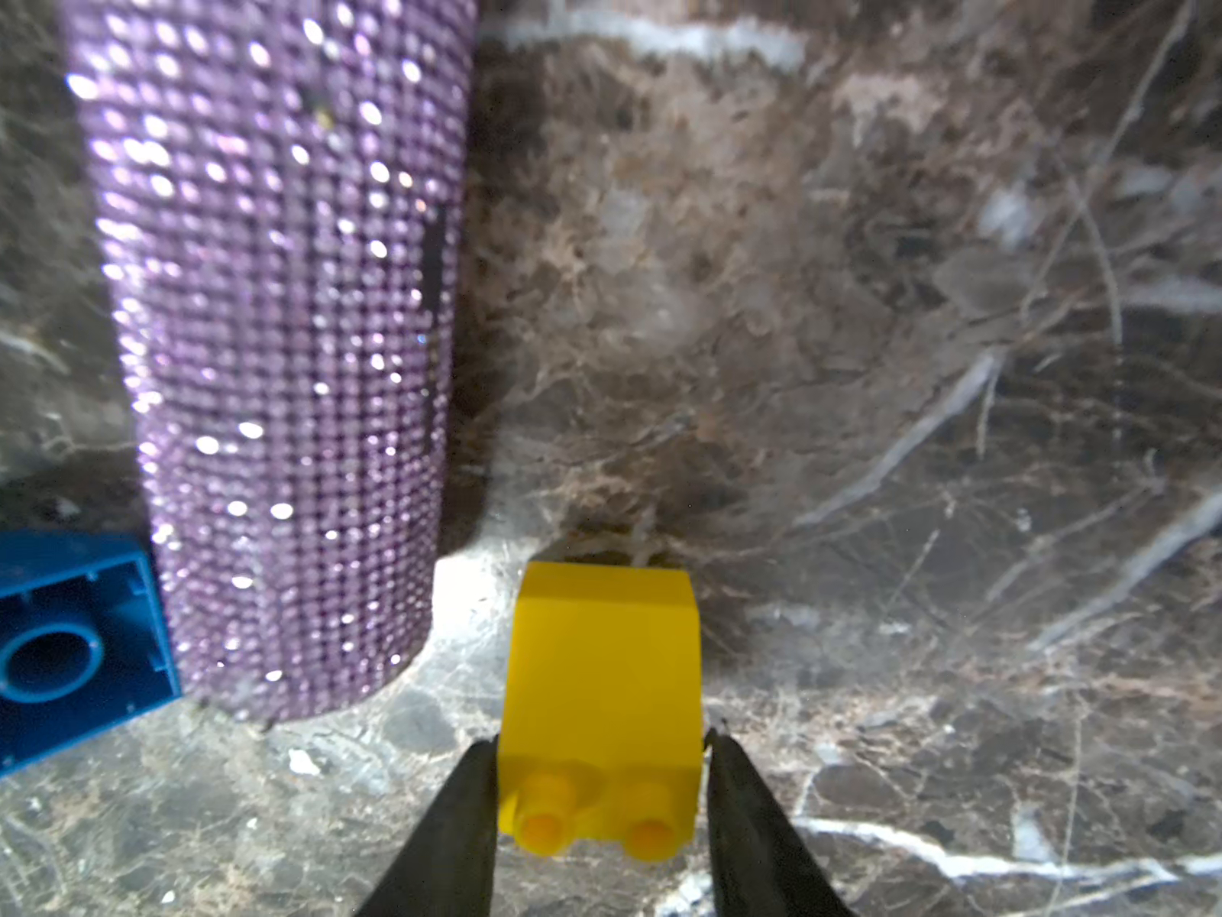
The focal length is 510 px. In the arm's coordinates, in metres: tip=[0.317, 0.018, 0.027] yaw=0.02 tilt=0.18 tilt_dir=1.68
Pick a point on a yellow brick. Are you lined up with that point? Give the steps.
Yellow brick: at (603, 692)
Where the gripper would land: (598, 765)
Error right in the picture: about 0.000 m
Error up in the picture: about 0.018 m
Picture right, in the arm's axes = (cos(yaw), sin(yaw)) = (cos(0.02), sin(0.02)) = (1.000, 0.020)
Picture up, in the arm's axes = (-sin(yaw), cos(yaw)) = (-0.020, 1.000)
Move = error right * picture right + error up * picture up = 0.000 * (1.000, 0.020) + 0.018 * (-0.020, 1.000) = (0.000, 0.018) m
Target = tip + move = (0.317, 0.018) + (0.000, 0.018) = (0.317, 0.036) m
Distance to move = sqrt(0.000^2 + 0.018^2) = 0.018 m
Lined up (within 0.02 m)? 0.018 < 0.02, so yes
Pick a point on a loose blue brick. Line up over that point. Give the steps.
Loose blue brick: at (21, 660)
Where the gripper would land: (598, 765)
Error right in the picture: about -0.104 m
Error up in the picture: about 0.018 m
Picture right, in the arm's axes = (cos(yaw), sin(yaw)) = (cos(0.02), sin(0.02)) = (1.000, 0.020)
Picture up, in the arm's axes = (-sin(yaw), cos(yaw)) = (-0.020, 1.000)
Move = error right * picture right + error up * picture up = -0.104 * (1.000, 0.020) + 0.018 * (-0.020, 1.000) = (-0.104, 0.016) m
Target = tip + move = (0.317, 0.018) + (-0.104, 0.016) = (0.213, 0.034) m
Distance to move = sqrt((-0.104)^2 + 0.016^2) = 0.105 m
Lined up to begin with (within 0.02 m)? 0.105 >= 0.02, so no
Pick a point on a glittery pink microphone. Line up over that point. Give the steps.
Glittery pink microphone: at (282, 343)
Where the gripper would land: (598, 765)
Error right in the picture: about -0.033 m
Error up in the picture: about 0.072 m
Picture right, in the arm's axes = (cos(yaw), sin(yaw)) = (cos(0.02), sin(0.02)) = (1.000, 0.020)
Picture up, in the arm's axes = (-sin(yaw), cos(yaw)) = (-0.020, 1.000)
Move = error right * picture right + error up * picture up = -0.033 * (1.000, 0.020) + 0.072 * (-0.020, 1.000) = (-0.034, 0.071) m
Target = tip + move = (0.317, 0.018) + (-0.034, 0.071) = (0.283, 0.089) m
Distance to move = sqrt((-0.034)^2 + 0.071^2) = 0.079 m
Lined up to begin with (within 0.02 m)? 0.079 >= 0.02, so no
